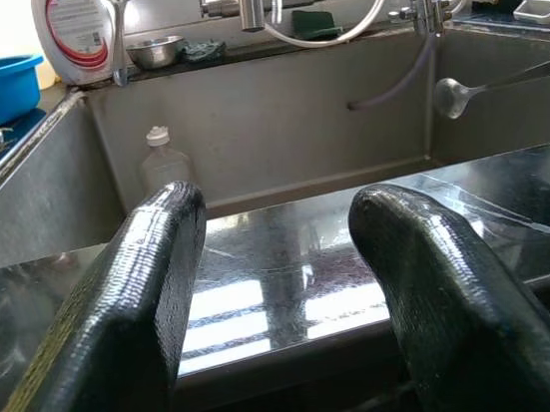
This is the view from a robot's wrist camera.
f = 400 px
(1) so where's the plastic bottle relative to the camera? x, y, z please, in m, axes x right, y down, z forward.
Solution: (-0.236, -0.196, 0.507)
